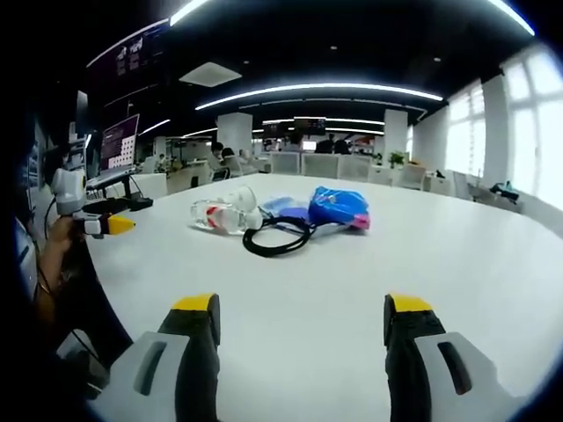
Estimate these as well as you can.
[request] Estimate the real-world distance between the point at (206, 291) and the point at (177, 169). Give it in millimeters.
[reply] approximately 5883 mm
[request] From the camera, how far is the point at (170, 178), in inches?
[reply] approximately 171.3 in
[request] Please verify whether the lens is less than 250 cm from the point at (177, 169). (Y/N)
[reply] N
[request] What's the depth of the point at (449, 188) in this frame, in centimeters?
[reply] approximately 240.0 cm
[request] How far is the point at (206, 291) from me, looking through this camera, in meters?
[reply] approximately 0.203 m
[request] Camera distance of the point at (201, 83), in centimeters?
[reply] approximately 314.4 cm
